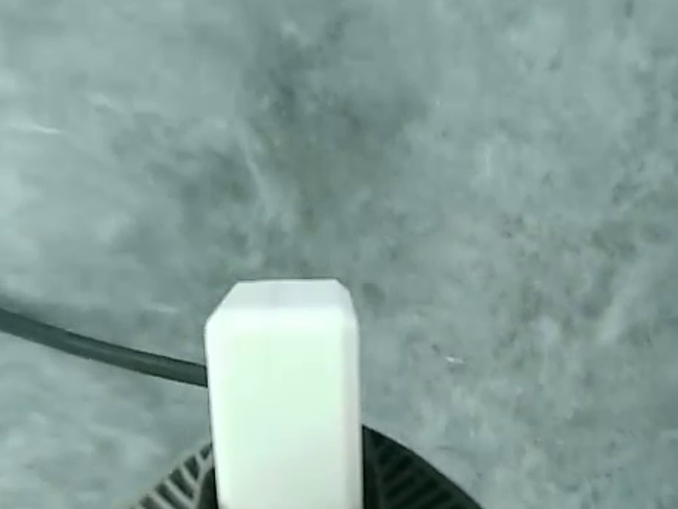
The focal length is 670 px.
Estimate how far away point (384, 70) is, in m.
0.17
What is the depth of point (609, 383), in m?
0.19
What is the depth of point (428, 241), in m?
0.18
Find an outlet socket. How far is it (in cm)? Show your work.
Location: (284, 376)
Edges: (214, 459), (361, 455)
Span in the image = √((361 - 214)² + (459 - 455)²) = 147 px
True span ≈ 2.2 cm
Distance = focal length · true span / span in the image = 670 · 2.2 / 147 = 10.0 cm
